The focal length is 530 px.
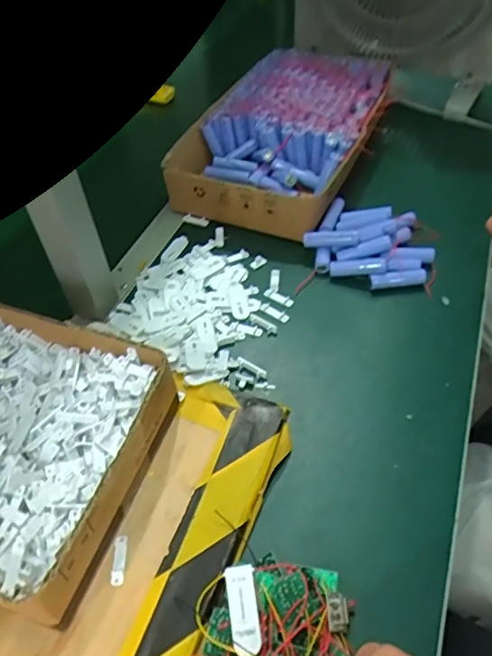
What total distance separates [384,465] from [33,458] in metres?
0.300

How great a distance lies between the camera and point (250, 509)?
0.438 metres

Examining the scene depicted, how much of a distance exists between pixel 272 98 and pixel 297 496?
59.5cm

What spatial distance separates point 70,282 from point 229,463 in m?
0.254

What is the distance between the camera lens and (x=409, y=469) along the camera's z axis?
1.511 ft

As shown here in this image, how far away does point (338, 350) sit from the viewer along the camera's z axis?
560 mm

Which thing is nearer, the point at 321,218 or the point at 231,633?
the point at 231,633

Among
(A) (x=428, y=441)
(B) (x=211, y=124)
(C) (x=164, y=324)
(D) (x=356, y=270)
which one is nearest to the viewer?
(A) (x=428, y=441)

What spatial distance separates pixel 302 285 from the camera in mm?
614

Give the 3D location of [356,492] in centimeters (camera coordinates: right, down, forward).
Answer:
(9.4, 14.1, 45.0)

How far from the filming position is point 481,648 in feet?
1.642

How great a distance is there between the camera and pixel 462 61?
2.685ft

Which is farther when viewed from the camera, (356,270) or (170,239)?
(170,239)

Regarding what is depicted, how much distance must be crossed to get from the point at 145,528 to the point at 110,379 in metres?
0.127

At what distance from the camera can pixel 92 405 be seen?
1.474 ft

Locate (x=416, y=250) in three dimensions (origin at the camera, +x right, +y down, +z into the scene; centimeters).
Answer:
(20.2, -9.2, 62.4)

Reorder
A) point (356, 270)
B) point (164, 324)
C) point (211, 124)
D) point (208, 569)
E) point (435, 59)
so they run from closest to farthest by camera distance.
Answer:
1. point (208, 569)
2. point (164, 324)
3. point (356, 270)
4. point (211, 124)
5. point (435, 59)

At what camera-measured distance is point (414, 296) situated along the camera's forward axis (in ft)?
1.983

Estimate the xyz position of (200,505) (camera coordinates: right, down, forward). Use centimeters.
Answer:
(-3.8, 14.7, 43.4)

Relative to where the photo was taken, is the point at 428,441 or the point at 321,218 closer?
the point at 428,441

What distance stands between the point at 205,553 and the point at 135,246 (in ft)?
1.326

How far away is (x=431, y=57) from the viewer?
2.840ft

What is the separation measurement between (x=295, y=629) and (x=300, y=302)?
1.090 feet
